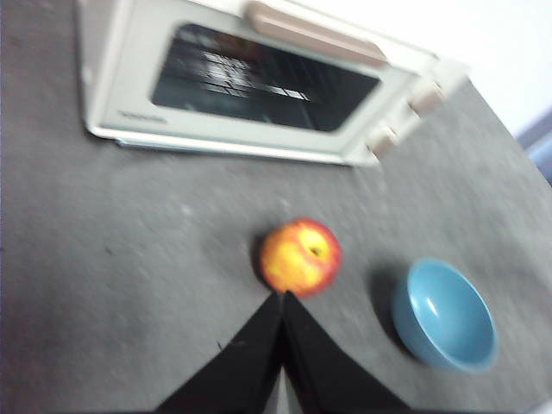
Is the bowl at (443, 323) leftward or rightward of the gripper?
right
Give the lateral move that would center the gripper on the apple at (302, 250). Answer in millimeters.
right by 17
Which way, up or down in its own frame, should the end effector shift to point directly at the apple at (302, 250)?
down
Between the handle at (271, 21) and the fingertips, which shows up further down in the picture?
the fingertips
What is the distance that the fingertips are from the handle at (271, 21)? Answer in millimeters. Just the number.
243
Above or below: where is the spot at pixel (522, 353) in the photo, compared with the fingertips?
below
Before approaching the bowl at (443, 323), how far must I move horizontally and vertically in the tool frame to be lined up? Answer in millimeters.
right by 192, down by 223
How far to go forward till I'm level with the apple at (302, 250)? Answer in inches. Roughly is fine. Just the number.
8
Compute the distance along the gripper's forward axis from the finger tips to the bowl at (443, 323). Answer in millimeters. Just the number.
288
